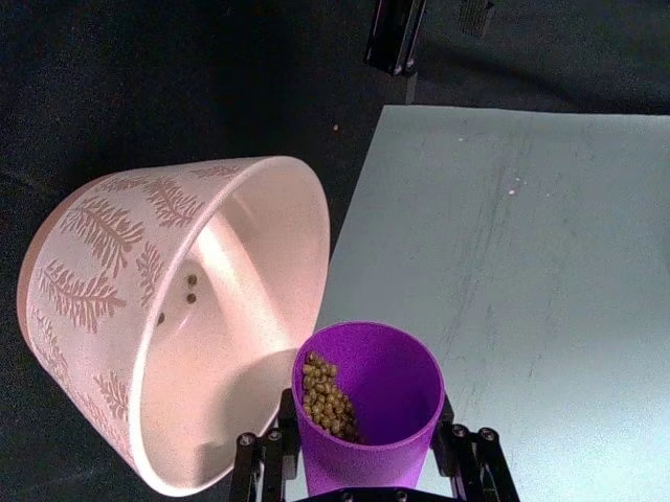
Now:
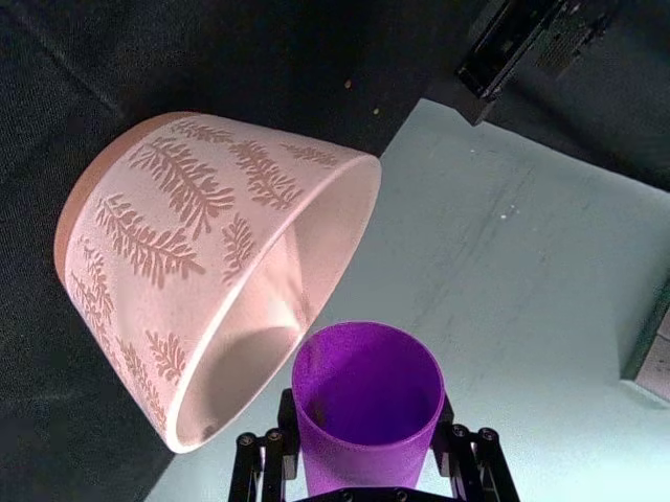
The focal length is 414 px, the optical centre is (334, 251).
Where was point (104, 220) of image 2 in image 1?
[45, 287]
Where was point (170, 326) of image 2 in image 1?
[109, 365]
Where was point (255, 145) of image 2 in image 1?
[165, 179]
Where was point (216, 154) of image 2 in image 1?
[130, 197]
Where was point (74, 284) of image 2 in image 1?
[41, 356]
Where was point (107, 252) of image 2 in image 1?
[52, 315]
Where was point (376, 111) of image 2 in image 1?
[336, 127]
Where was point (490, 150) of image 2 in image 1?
[478, 132]
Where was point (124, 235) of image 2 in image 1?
[61, 295]
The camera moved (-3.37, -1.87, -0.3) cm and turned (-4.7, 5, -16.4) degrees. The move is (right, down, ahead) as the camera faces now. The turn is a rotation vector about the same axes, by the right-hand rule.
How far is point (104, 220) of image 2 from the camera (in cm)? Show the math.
Match in image 1: (45, 287)
Lens distortion: small
With the camera's turn undone = (45, 287) rotated by (4.7, -5, 16.4) degrees = (-7, 160)
Disparity in x = -7 − 104 = -111 px
Pixels from centre = -7 − 334 = -341 px
Depth = (focal length × move right − pixels from centre × move ahead) ÷ disparity = (414 × (-3.37) − (-341) × (-0.3)) ÷ (-111) = (-1395.18 − 102.3) ÷ (-111) = -1497.48 ÷ (-111) = 13.5 cm
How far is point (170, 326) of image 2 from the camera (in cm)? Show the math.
Match in image 1: (109, 365)
Lens distortion: small
With the camera's turn undone = (109, 365) rotated by (4.7, -5, 16.4) degrees = (44, 259)
Disparity in x = 44 − 170 = -126 px
Pixels from centre = 44 − 334 = -290 px
Depth = (focal length × move right − pixels from centre × move ahead) ÷ disparity = (414 × (-3.37) − (-290) × (-0.3)) ÷ (-126) = (-1395.18 − 87) ÷ (-126) = -1482.18 ÷ (-126) = 11.8 cm
